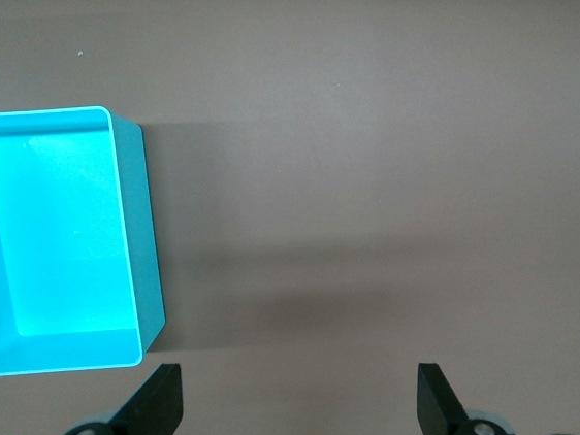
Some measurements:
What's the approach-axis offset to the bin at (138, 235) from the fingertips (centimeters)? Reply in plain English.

The fingertips would come level with the bin at (138, 235) after a forward move of 34.9 centimeters.

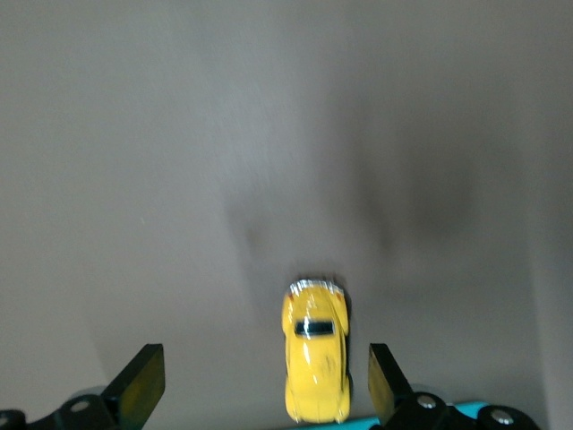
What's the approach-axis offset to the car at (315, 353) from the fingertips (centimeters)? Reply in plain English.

The fingertips would come level with the car at (315, 353) after a forward move of 5.5 centimeters.

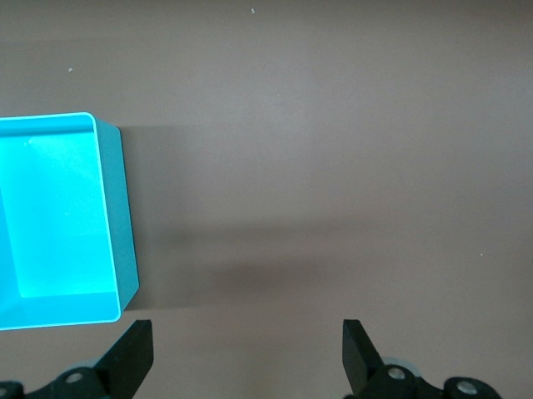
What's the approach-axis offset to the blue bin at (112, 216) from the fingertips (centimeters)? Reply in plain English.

The fingertips would come level with the blue bin at (112, 216) after a forward move of 32.5 centimeters.

